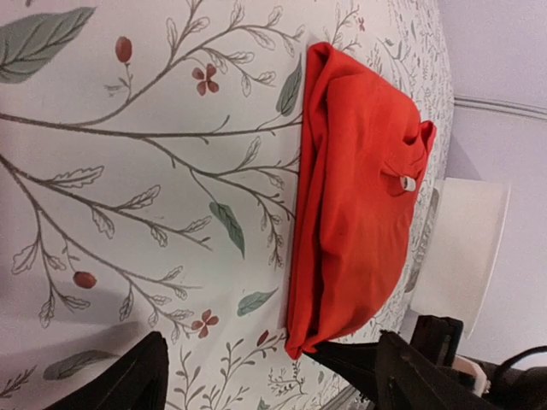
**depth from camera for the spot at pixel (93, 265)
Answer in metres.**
0.079

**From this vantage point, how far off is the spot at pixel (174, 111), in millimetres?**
91

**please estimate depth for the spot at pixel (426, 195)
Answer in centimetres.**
49.8

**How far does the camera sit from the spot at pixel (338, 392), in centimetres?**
36.2

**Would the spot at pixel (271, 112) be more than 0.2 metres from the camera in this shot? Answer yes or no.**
No.

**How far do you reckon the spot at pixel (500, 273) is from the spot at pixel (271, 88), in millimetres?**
824

